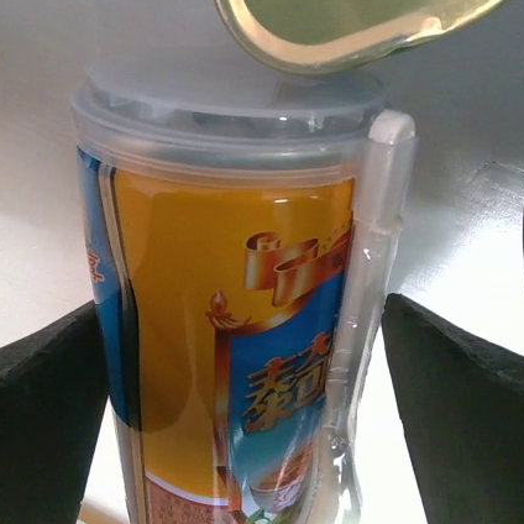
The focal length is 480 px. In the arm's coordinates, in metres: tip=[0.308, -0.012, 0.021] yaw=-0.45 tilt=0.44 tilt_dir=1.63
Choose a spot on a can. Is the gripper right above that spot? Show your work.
Can: pixel (219, 179)
Where the gripper would land: (251, 302)
Error right in the image ≈ 0.006 m (measured parallel to the ground, though from here the point appears left of the landing spot)
Error up in the image ≈ 0.059 m
Image right, in the arm's axes = (cos(yaw), sin(yaw)) = (cos(-0.45), sin(-0.45)) = (0.900, -0.435)
Image up, in the arm's axes = (-sin(yaw), cos(yaw)) = (0.435, 0.900)
Move = error right × image right + error up × image up = 0.006 × (0.900, -0.435) + 0.059 × (0.435, 0.900) = (0.031, 0.050) m
New position = tip + move = (0.308, -0.012) + (0.031, 0.050) = (0.339, 0.038) m
Distance to move = √(0.031² + 0.050²) = 0.059 m
Lined up (within 0.02 m)? 0.059 ≥ 0.02, so no
